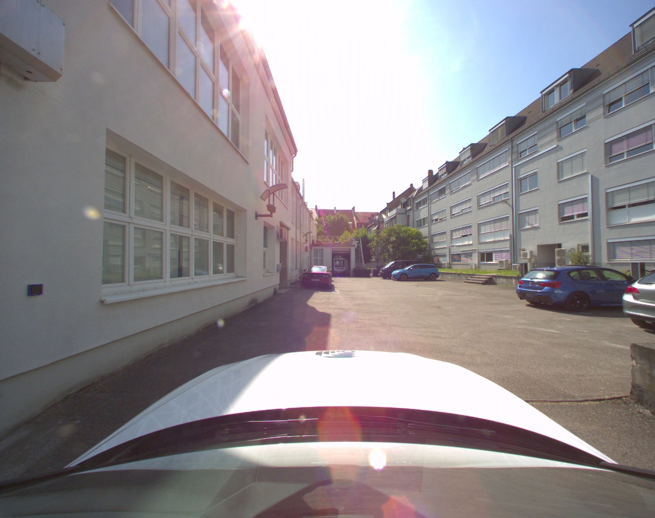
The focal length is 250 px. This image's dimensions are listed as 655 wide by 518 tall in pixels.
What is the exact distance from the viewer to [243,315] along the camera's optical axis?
6947 millimetres

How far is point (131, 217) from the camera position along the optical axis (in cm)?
381

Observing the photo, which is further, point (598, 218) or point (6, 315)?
point (598, 218)

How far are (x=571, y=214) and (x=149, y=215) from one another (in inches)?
944

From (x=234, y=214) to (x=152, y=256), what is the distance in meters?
3.43

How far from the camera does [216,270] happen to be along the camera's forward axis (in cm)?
713

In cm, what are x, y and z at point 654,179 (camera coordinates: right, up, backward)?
(1723, 408, -1309)

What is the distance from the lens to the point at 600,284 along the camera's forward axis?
7.67 metres

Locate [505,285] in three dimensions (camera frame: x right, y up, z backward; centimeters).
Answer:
(1142, -179, -1612)

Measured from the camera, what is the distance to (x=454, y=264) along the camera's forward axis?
31.2 m

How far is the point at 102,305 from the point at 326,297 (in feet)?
27.7

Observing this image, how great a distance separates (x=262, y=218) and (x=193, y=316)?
5251mm

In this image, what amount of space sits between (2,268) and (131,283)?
1754 mm

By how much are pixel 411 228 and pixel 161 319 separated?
40.1 metres

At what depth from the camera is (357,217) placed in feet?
257

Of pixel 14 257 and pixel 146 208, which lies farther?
pixel 146 208

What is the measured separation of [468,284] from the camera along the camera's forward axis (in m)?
17.0

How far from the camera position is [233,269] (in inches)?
304

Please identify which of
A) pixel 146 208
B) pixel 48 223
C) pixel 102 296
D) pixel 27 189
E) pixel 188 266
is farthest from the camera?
pixel 188 266

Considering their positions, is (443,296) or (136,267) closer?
(136,267)

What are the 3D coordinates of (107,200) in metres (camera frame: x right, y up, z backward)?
(-2.82, 0.71, -3.07)

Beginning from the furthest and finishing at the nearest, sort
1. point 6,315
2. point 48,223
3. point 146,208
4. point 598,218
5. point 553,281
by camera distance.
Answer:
point 598,218 → point 553,281 → point 146,208 → point 48,223 → point 6,315

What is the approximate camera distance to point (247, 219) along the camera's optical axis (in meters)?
7.83
